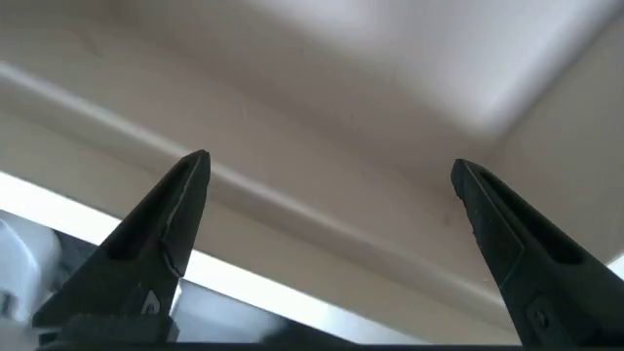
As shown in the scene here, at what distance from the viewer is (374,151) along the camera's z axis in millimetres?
292

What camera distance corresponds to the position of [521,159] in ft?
0.798

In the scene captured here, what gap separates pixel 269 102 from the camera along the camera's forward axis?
27.1 centimetres

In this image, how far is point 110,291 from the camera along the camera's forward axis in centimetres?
6.8

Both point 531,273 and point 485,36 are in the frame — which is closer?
point 531,273

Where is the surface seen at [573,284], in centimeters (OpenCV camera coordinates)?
(5.9, 2.4, 7.1)

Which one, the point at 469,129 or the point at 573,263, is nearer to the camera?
the point at 573,263

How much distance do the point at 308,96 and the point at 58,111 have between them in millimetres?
170

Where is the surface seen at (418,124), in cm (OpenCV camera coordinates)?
(9.7, -4.5, 28.4)

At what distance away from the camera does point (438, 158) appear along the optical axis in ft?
0.972

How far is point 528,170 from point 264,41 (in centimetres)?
22.2

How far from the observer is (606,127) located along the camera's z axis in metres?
0.194

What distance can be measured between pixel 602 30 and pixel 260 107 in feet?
0.848

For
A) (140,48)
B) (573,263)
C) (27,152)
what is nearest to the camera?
(573,263)

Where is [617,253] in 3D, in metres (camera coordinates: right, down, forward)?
(0.159, 0.040, 0.163)

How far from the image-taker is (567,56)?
9.55 inches

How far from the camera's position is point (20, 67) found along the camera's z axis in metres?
0.175

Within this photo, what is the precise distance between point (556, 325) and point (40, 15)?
279 mm

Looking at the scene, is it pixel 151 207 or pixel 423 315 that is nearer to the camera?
pixel 151 207

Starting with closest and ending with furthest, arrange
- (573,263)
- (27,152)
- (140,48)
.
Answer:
1. (573,263)
2. (27,152)
3. (140,48)

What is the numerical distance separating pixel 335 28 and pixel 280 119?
0.275ft

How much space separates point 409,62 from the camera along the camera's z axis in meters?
0.260

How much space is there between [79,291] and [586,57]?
1.036 ft
